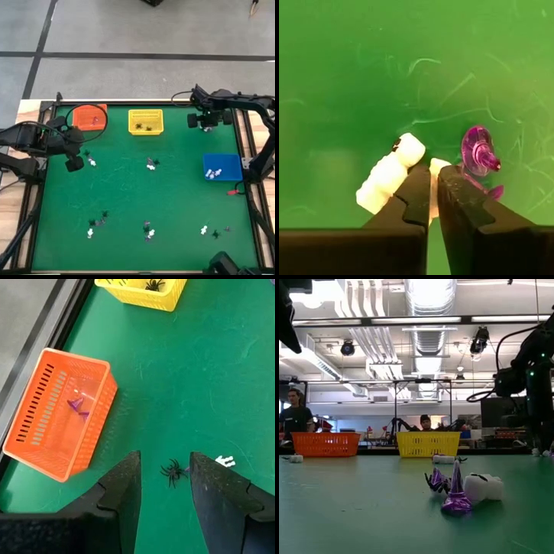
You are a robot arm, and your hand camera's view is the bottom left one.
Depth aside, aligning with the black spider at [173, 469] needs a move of 25 mm right and 106 mm down.
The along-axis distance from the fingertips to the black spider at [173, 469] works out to 166 mm.
